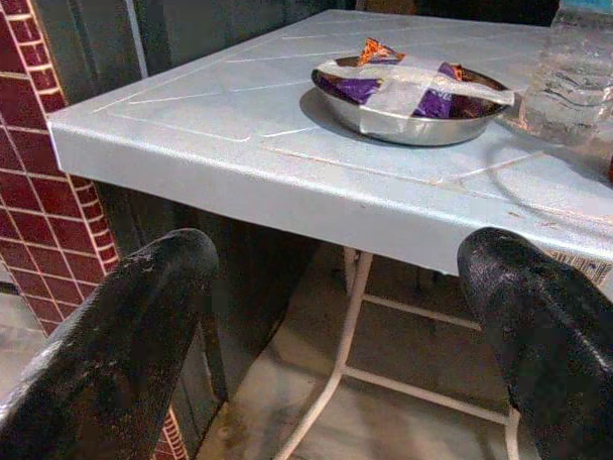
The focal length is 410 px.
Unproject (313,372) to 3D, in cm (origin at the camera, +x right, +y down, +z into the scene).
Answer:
(1.5, 32.1, 92.6)

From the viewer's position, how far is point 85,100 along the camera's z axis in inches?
15.09

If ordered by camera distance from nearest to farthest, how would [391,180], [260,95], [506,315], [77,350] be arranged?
[77,350] → [506,315] → [391,180] → [260,95]

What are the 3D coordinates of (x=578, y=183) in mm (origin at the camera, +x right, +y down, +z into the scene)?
(185, -32, 276)

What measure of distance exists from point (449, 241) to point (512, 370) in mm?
172

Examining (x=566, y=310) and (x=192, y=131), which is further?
(x=192, y=131)

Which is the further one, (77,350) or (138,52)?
(138,52)

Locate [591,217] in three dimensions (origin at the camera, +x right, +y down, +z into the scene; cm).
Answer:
(17.0, -0.8, 24.1)

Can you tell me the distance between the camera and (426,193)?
0.256 metres

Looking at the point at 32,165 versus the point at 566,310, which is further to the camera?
the point at 32,165

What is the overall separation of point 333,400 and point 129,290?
0.890m

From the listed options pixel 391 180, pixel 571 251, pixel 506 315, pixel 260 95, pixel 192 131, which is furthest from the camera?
pixel 260 95

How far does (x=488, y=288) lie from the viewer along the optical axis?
85mm

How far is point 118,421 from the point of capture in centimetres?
6.1

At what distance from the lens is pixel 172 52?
1.492 feet

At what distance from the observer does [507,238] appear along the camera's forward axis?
9.1cm

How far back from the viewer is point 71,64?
36.2 cm

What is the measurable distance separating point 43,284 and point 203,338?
0.292 metres

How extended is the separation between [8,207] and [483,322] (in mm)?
501

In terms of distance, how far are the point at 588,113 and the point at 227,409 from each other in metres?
0.815

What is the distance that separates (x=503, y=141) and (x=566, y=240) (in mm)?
131

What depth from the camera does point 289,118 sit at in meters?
0.348

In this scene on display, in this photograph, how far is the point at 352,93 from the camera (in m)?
0.314
